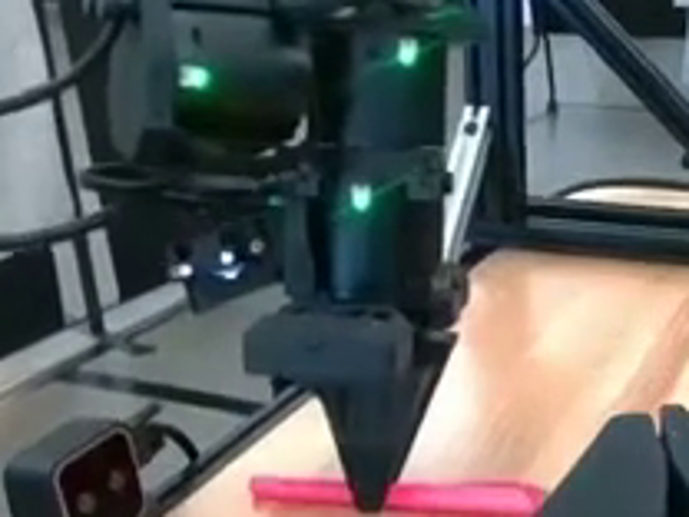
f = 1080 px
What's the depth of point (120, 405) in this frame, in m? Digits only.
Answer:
2.503
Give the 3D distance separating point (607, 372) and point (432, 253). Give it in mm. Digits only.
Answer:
180
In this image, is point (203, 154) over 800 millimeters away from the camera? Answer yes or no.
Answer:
no
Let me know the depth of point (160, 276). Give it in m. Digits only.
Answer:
3.080
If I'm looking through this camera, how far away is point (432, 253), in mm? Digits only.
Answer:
452
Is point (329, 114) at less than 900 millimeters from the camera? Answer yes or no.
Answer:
yes
